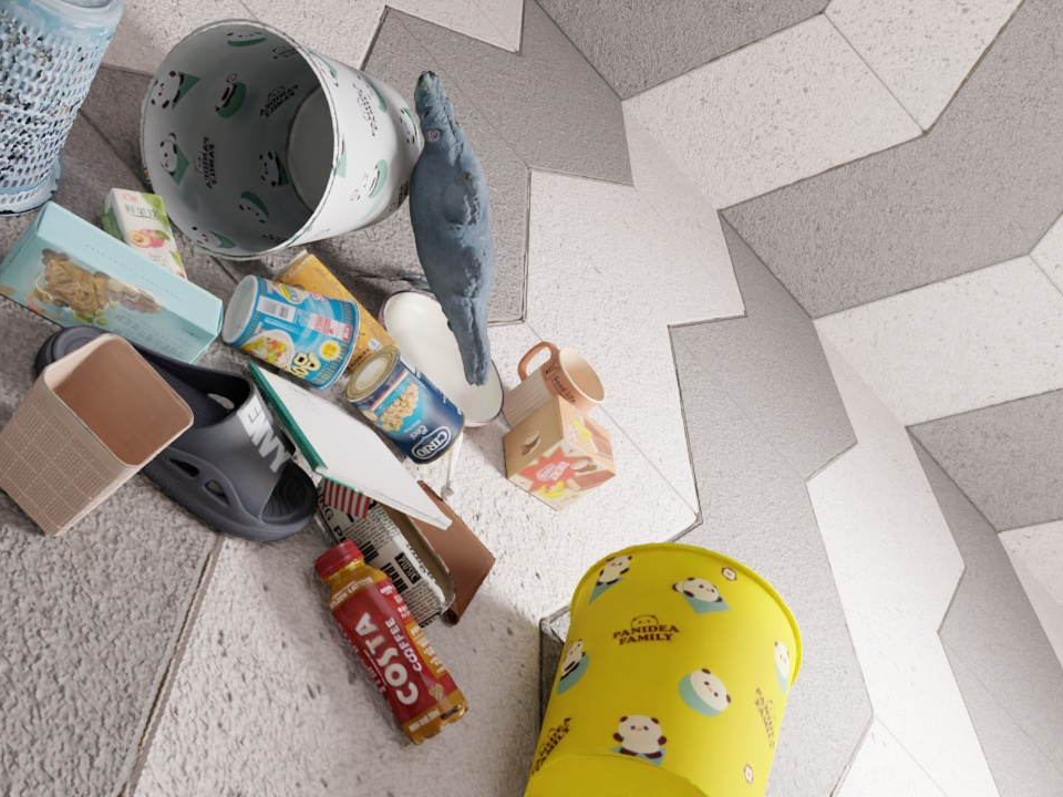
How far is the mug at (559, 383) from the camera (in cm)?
129.3
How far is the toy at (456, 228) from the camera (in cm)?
115.4
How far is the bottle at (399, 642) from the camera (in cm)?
86.0
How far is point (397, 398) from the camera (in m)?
1.018
